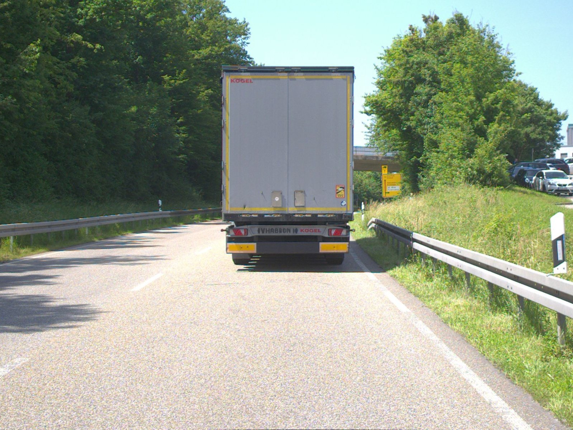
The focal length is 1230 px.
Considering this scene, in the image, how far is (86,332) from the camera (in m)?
13.4

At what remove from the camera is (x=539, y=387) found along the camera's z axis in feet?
31.5

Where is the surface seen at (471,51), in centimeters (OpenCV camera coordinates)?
(987, -863, 6514)

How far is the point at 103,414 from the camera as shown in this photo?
8450 millimetres

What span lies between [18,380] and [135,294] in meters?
8.66

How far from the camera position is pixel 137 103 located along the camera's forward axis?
2971 inches

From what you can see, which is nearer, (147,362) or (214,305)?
(147,362)

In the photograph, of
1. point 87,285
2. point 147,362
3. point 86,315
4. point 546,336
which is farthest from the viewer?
point 87,285

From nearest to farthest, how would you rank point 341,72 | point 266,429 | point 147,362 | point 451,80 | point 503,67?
point 266,429 → point 147,362 → point 341,72 → point 503,67 → point 451,80

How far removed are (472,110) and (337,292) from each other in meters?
47.0

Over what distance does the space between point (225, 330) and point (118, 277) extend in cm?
879

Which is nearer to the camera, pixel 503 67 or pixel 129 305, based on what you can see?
pixel 129 305

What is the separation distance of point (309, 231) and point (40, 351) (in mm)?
11656

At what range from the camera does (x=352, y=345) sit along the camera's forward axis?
40.3 ft

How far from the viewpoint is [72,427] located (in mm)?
7997

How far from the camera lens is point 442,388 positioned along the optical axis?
9685 millimetres

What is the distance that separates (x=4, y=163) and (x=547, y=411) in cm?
4080

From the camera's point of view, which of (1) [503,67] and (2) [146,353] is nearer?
(2) [146,353]

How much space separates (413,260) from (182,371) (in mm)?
15532

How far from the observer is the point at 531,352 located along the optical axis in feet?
37.4

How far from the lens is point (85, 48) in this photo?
65893 millimetres

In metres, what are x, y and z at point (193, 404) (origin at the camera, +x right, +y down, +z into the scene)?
(-0.67, 1.36, 8.89)

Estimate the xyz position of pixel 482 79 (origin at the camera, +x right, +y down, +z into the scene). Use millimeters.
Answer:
(10310, -7115, 64473)
